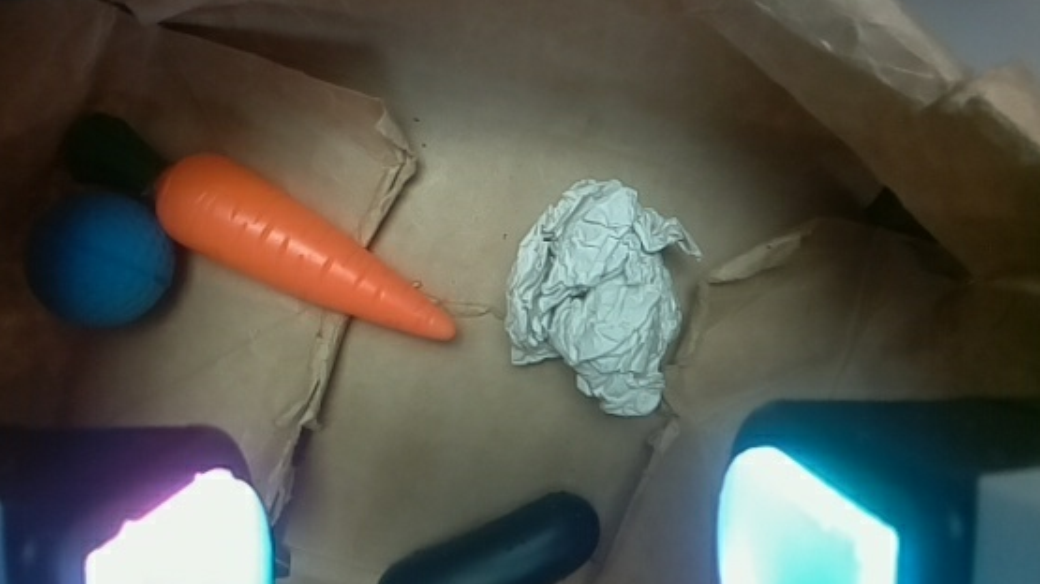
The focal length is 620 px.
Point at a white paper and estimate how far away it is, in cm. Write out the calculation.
Location: (600, 289)
Edge pixels: (575, 376), (625, 186)
Size in the image = √((625 − 575)² + (376 − 186)²) = 196 px
Physical size ≈ 5.1 cm
Distance = focal length × physical size / size in the image = 620 × 5.1 / 196 = 16.1 cm
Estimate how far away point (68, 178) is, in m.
0.185
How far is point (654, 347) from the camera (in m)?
0.162
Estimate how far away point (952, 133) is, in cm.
9.2
